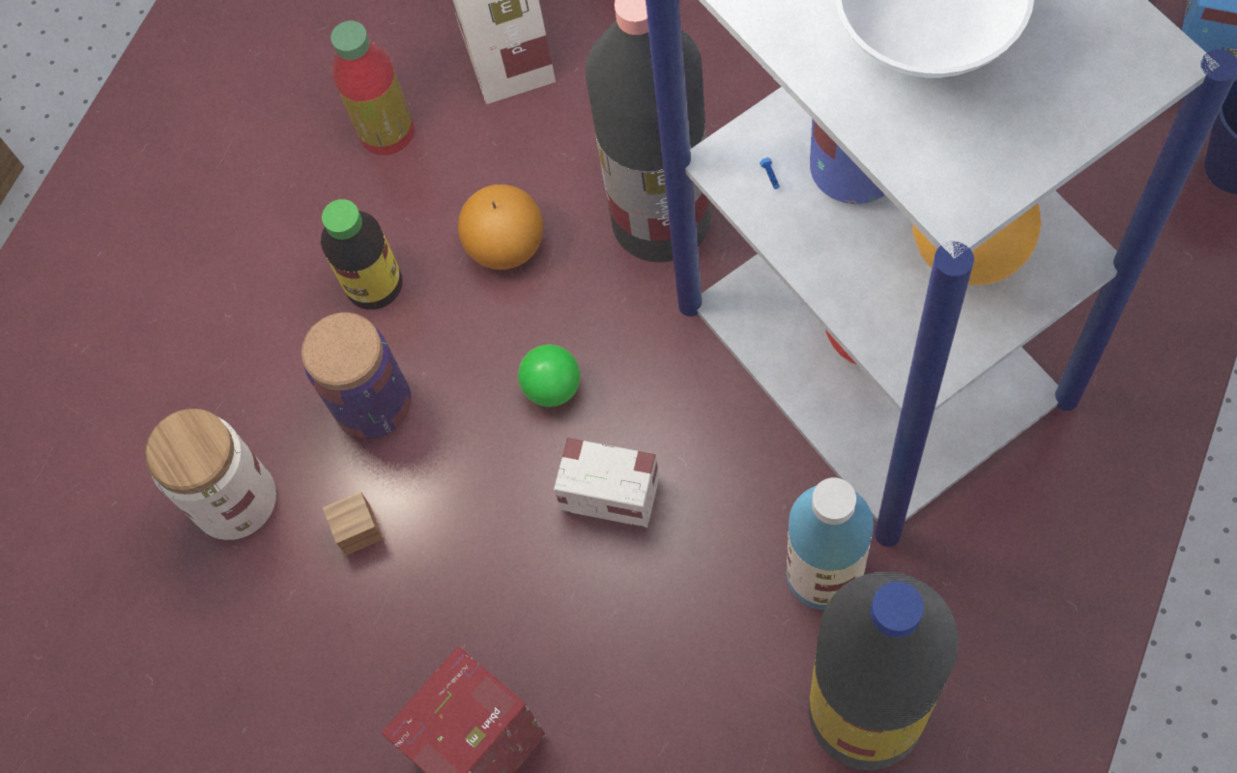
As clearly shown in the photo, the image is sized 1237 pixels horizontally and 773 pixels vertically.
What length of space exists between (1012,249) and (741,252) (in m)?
0.385

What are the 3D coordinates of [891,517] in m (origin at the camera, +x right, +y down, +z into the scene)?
(0.207, 0.099, 1.211)

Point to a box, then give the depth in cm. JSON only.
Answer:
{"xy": [465, 722], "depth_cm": 113.3}

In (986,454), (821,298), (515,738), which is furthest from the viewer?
(986,454)

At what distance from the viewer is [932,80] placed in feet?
2.906

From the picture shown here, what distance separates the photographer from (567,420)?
4.407 ft

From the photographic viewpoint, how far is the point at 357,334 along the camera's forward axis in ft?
4.133

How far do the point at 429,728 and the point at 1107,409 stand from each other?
1.987 feet

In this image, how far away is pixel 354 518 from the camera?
1.289 m

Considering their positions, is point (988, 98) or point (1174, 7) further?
point (1174, 7)

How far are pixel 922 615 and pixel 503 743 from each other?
13.59 inches

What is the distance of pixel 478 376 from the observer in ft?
4.481

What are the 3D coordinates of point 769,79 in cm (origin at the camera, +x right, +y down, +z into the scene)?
(13.8, -28.0, 145.8)

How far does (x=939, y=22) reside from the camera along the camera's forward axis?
89.5cm

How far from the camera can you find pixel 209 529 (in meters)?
1.296

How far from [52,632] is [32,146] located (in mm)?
1381

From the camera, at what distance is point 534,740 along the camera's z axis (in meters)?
1.222

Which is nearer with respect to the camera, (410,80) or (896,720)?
(896,720)
